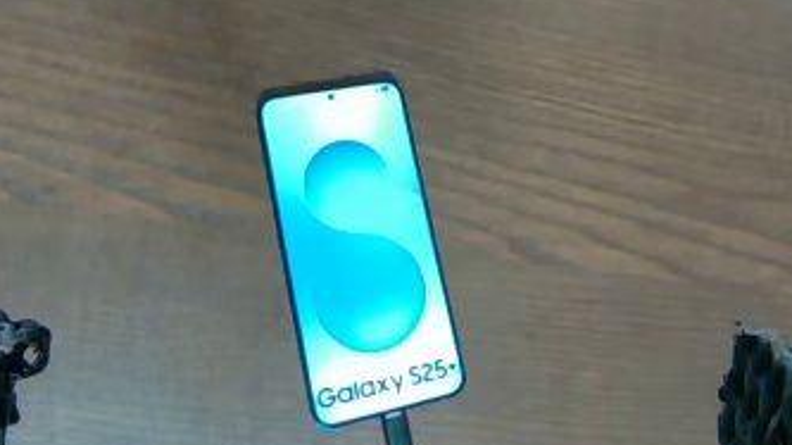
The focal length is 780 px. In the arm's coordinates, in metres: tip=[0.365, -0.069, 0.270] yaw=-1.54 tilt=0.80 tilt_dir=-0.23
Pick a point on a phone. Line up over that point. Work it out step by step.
Phone: at (369, 308)
Where the gripper would land: (215, 363)
Error right in the picture ~ 0.070 m
Error up in the picture ~ 0.026 m
Picture right, in the arm's axes = (cos(yaw), sin(yaw)) = (cos(-1.54), sin(-1.54)) = (0.031, -1.000)
Picture up, in the arm's axes = (-sin(yaw), cos(yaw)) = (1.000, 0.031)
Move = error right * picture right + error up * picture up = 0.070 * (0.031, -1.000) + 0.026 * (1.000, 0.031) = (0.028, -0.069) m
Target = tip + move = (0.365, -0.069) + (0.028, -0.069) = (0.393, -0.138) m
Distance to move = sqrt(0.028**2 + (-0.069)**2) = 0.074 m
Lined up before moving (within 0.02 m)? 0.074 >= 0.02, so no
